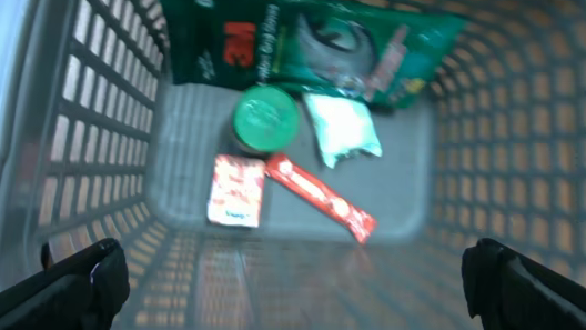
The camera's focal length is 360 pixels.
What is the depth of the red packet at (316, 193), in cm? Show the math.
Actual size ~ 15.3 cm
Opposite edges: (270, 159), (370, 233)
Size in pixels = sqrt((370 - 270)**2 + (233 - 159)**2) = 124 px
Distance from the camera = focal length * actual size / size in pixels = 360 * 15.3 / 124 = 44.4 cm
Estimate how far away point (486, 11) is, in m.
0.329
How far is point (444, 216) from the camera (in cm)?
44.2
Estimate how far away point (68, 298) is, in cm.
7.3
